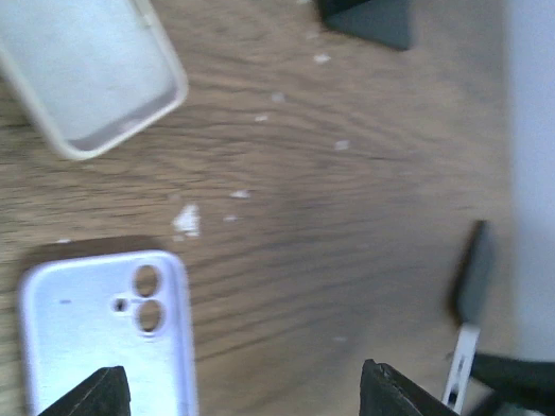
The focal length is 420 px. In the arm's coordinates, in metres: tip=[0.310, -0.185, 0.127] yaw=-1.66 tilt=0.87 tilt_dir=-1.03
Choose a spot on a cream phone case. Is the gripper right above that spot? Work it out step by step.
Cream phone case: pixel (73, 54)
Going straight down, the gripper lands at: (60, 326)
Gap right in the image ≈ 0.003 m
Gap up in the image ≈ 0.119 m
Image right, in the arm's axes = (cos(yaw), sin(yaw)) = (cos(-1.66), sin(-1.66)) = (-0.089, -0.996)
Image up, in the arm's axes = (-sin(yaw), cos(yaw)) = (0.996, -0.089)
Move = gap right × image right + gap up × image up = 0.003 × (-0.089, -0.996) + 0.119 × (0.996, -0.089) = (0.118, -0.014) m
Goal = tip + move = (0.310, -0.185) + (0.118, -0.014) = (0.428, -0.199) m
Length of the move = √(0.118² + (-0.014)²) = 0.119 m
Lined up (within 0.02 m)? 0.119 ≥ 0.02, so no
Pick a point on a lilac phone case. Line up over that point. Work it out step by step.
Lilac phone case: pixel (105, 341)
Going straight down, the gripper lands at: (60, 326)
Gap right in the image ≈ 0.021 m
Gap up in the image ≈ -0.009 m
Image right, in the arm's axes = (cos(yaw), sin(yaw)) = (cos(-1.66), sin(-1.66)) = (-0.089, -0.996)
Image up, in the arm's axes = (-sin(yaw), cos(yaw)) = (0.996, -0.089)
Move = gap right × image right + gap up × image up = 0.021 × (-0.089, -0.996) + (-0.009) × (0.996, -0.089) = (-0.011, -0.020) m
Goal = tip + move = (0.310, -0.185) + (-0.011, -0.020) = (0.299, -0.205) m
Length of the move = √((-0.011)² + (-0.020)²) = 0.023 m
Lined up before moving (within 0.02 m)? 0.023 ≥ 0.02, so no
